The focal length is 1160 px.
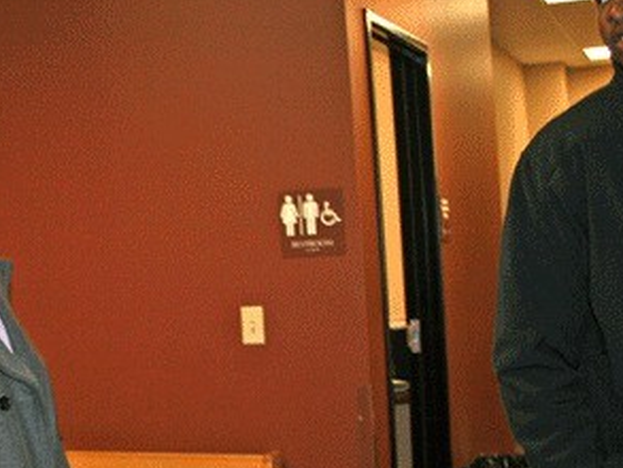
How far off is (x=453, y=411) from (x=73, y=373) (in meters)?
1.74

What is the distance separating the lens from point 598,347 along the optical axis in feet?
7.04

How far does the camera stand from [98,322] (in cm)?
405

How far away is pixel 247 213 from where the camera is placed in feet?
12.7

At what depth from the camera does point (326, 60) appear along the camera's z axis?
148 inches

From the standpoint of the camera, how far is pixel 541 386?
6.89ft

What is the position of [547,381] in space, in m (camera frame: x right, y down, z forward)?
(0.42, 0.27, 2.10)

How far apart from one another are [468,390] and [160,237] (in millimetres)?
1992

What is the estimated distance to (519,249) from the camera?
2166 millimetres

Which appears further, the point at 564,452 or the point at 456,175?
the point at 456,175

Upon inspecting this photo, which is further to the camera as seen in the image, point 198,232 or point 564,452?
point 198,232

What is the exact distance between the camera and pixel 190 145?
393cm

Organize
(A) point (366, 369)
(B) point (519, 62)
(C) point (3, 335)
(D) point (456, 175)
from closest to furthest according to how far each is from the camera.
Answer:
1. (C) point (3, 335)
2. (A) point (366, 369)
3. (D) point (456, 175)
4. (B) point (519, 62)

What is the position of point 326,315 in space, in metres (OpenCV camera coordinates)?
(0.05, 0.27, 3.77)

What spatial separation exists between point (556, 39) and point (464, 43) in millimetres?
3764

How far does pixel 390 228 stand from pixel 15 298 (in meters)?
2.14

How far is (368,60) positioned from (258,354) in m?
1.05

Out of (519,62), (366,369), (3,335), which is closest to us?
(3,335)

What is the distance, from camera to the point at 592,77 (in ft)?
36.5

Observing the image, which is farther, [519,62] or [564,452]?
[519,62]

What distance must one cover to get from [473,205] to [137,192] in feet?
7.20

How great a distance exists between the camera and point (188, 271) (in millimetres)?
3940

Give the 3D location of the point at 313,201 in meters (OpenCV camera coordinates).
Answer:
(0.01, -0.11, 3.78)
